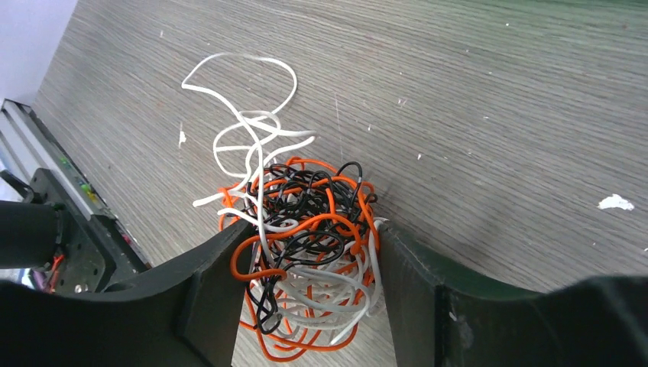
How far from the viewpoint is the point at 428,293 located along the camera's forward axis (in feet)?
0.267

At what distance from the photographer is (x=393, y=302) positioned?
11.8 centimetres

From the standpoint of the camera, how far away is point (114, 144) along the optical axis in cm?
32.9

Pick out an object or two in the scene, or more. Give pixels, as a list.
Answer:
- cables [313, 253]

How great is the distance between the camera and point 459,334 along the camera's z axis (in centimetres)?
6.4

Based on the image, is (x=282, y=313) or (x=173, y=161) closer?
(x=282, y=313)

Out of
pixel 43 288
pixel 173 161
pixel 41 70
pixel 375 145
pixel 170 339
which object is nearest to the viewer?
pixel 170 339

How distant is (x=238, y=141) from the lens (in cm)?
24.4

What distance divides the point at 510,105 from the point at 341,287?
118 mm

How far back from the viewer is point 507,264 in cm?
14.8

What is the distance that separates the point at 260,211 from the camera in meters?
0.142

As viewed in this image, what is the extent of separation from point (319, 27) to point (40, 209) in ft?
1.031

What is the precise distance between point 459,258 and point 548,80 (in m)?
0.093

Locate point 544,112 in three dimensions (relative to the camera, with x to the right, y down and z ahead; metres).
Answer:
(0.104, -0.035, 0.151)

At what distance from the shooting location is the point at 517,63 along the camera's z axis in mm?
160

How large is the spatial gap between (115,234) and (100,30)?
25.4 centimetres

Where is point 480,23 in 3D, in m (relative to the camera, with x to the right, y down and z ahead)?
(0.084, -0.086, 0.172)

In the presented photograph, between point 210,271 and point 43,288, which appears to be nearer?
point 210,271
